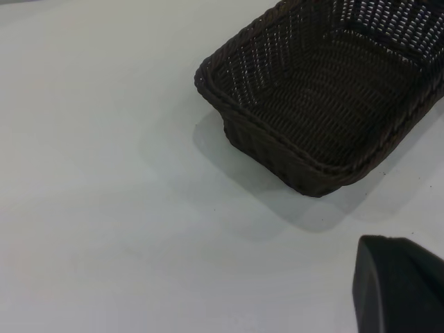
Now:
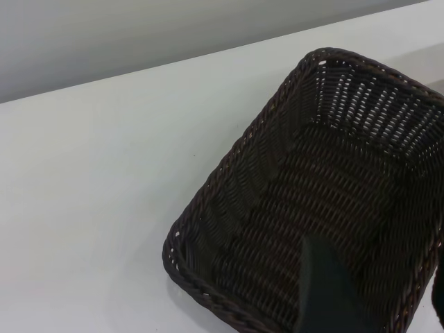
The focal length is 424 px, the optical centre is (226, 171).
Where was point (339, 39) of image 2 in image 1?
out of view
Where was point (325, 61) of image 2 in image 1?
out of view
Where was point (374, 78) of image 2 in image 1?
out of view
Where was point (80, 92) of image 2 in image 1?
out of view
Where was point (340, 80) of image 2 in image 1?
out of view
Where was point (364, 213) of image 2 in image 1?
[375, 97]
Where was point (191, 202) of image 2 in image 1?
[221, 46]
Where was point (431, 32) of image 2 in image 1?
out of view
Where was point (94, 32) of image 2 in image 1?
out of view
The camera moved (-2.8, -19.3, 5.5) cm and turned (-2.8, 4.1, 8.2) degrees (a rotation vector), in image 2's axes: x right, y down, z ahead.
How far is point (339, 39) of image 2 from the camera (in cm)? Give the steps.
In image 1: out of view, so can't triangulate
Estimated depth: about 67.6 cm
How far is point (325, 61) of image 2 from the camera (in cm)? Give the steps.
In image 1: out of view, so can't triangulate
Estimated depth: about 52.5 cm
